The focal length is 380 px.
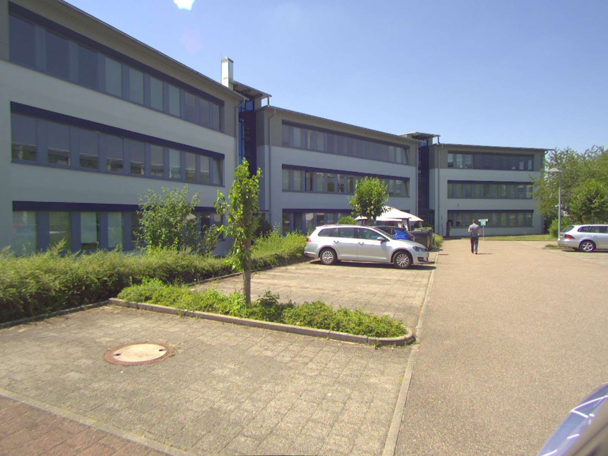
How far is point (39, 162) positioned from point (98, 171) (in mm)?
2308

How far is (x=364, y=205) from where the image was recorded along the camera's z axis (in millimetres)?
16141

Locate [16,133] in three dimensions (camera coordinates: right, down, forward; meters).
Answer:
(-9.87, -3.12, 12.33)

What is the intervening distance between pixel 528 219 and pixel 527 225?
2.62 ft

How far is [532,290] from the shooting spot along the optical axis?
28.1ft

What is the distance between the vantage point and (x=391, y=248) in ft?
43.5

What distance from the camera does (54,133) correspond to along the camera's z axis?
13.6m

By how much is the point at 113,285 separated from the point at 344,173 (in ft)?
90.2

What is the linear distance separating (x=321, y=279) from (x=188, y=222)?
468 centimetres

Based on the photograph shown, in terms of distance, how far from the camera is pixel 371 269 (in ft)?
41.4

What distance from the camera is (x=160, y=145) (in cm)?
1837

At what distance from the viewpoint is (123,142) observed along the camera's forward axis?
16.3 m

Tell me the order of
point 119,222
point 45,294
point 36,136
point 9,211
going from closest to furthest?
point 45,294, point 9,211, point 36,136, point 119,222

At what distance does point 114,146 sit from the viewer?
16.0 metres

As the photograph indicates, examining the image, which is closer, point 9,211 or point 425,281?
point 425,281

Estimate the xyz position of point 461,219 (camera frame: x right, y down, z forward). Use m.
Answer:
(18.55, -0.95, 45.97)

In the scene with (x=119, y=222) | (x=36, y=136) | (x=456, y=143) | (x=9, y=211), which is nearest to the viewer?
(x=9, y=211)

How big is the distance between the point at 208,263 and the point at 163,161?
10.9m

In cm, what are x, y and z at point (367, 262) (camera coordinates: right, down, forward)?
(246, 128, 1487)

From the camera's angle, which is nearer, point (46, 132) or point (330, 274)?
point (330, 274)

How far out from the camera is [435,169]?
4221 cm

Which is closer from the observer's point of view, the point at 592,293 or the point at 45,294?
the point at 45,294

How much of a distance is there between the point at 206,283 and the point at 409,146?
114 feet
